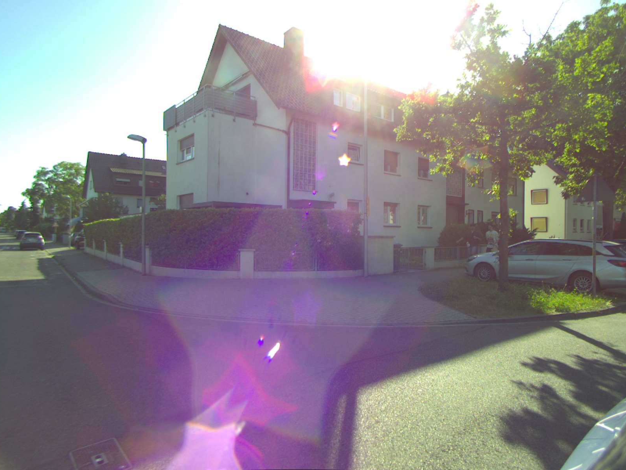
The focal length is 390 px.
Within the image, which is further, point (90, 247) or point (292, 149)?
point (90, 247)

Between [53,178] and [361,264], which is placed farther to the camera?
[53,178]

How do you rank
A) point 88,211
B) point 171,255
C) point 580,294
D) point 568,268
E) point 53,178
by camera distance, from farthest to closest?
point 53,178
point 88,211
point 171,255
point 568,268
point 580,294

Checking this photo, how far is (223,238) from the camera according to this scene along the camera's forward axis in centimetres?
1197

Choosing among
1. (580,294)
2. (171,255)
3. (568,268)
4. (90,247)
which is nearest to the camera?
(580,294)

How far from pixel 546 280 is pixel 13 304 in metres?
12.9

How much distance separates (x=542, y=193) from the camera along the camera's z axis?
4118 cm

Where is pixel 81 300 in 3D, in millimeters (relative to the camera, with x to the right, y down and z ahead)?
(-5286, 1450, 8663)

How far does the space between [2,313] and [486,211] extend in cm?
2866

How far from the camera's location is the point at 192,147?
18764 mm

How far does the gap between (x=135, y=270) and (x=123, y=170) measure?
138ft

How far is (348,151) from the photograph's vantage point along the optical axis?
19.4 m

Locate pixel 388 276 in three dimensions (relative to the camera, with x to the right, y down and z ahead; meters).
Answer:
(2.38, 1.27, 12.38)

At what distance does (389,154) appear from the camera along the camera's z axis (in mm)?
21680

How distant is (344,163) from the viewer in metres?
19.2

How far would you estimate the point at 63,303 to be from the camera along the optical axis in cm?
826

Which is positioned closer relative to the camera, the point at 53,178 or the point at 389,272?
the point at 389,272

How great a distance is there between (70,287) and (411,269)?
11.2 meters

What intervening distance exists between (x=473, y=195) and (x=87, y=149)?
4991 centimetres

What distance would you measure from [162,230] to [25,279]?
4.76 m

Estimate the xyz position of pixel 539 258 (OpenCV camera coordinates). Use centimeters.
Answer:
(665, 65, 1172)

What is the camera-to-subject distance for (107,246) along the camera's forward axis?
66.2 ft

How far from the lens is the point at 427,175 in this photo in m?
24.2
